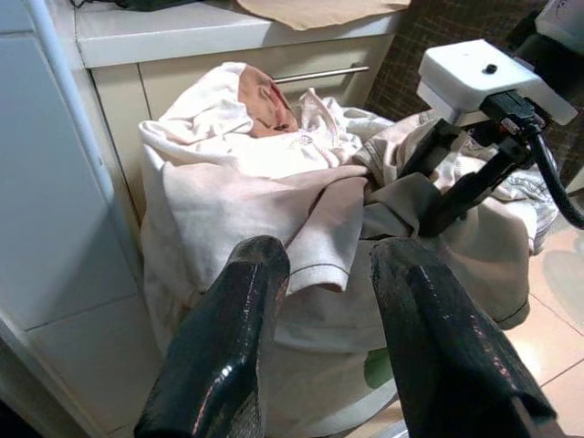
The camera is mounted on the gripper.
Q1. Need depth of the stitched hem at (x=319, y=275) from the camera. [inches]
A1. 9.0 in

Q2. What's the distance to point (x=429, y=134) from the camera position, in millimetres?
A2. 278 mm

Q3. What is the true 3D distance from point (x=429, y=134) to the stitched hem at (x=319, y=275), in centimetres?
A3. 13.9 cm

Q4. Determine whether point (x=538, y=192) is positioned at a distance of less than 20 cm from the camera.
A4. No

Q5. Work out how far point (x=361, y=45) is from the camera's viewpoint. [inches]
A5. 24.2 in

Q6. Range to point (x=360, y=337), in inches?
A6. 12.6 in

